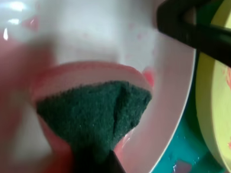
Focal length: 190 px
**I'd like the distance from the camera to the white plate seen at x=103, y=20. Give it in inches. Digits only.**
3.9

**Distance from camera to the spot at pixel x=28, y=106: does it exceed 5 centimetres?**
Yes.

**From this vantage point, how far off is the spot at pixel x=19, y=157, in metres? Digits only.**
0.089

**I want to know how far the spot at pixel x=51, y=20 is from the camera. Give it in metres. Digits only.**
0.086

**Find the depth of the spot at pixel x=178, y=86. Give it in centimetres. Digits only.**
12.7

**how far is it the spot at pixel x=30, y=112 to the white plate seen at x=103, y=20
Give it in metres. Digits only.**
0.059

